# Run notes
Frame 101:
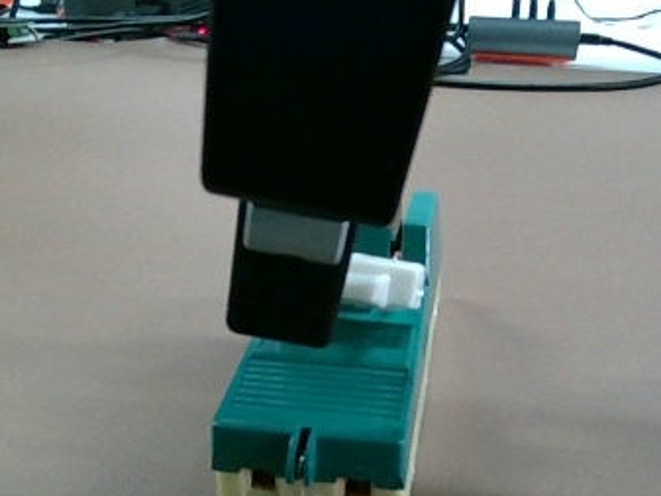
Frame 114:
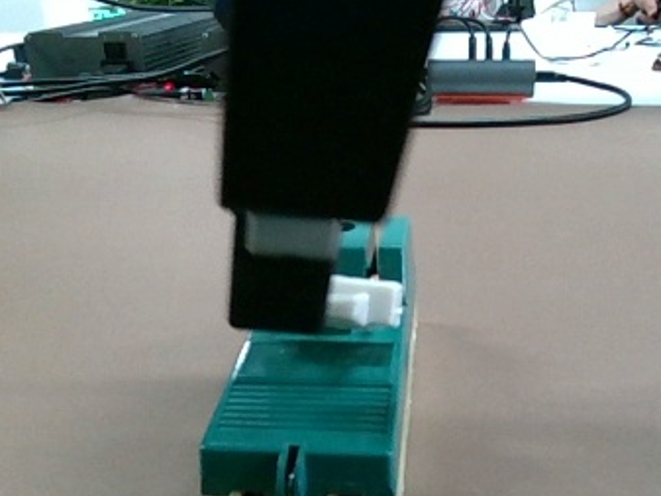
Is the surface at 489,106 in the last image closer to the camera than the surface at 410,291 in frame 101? No.
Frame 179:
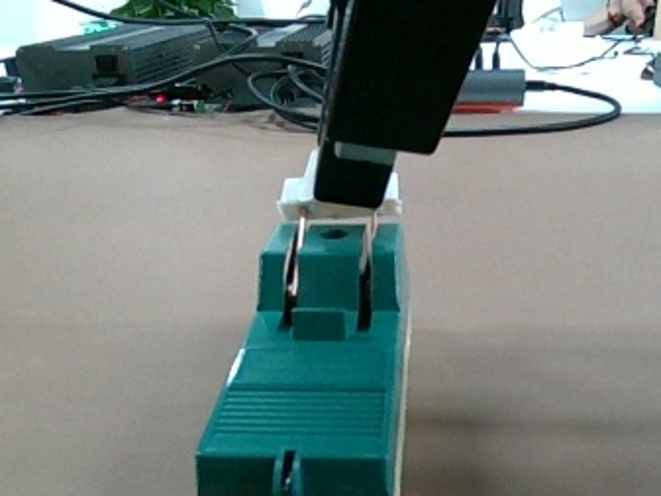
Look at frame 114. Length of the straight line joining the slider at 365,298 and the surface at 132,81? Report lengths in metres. About 0.572 m.
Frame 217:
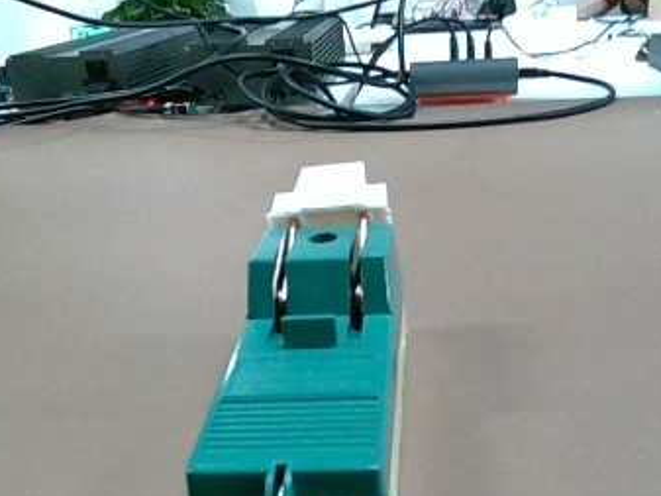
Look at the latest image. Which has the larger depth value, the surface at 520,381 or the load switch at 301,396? The surface at 520,381.
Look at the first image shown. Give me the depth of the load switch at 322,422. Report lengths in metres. About 0.162 m.
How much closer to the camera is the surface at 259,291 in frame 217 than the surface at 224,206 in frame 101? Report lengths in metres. 0.134 m.
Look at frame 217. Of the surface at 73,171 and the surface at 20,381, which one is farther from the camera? The surface at 73,171.
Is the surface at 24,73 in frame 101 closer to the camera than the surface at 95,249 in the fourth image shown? No.
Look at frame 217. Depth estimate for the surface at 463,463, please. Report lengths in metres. About 0.195 m.
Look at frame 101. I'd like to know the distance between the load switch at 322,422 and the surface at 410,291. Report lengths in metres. About 0.041 m.
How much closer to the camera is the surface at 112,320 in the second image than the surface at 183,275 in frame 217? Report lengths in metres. 0.053 m.
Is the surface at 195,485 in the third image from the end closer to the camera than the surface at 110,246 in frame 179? Yes.
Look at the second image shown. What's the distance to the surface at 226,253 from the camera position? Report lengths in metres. About 0.346 m.
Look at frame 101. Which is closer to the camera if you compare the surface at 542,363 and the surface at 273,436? The surface at 273,436.
